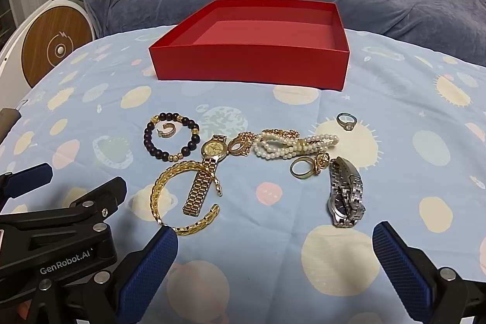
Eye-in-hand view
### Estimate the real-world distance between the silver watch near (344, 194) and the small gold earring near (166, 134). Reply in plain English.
Just about 0.168 m.

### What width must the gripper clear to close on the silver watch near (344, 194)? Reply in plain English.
I'd say 0.025 m.

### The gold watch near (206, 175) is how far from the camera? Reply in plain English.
Depth: 0.185 m.

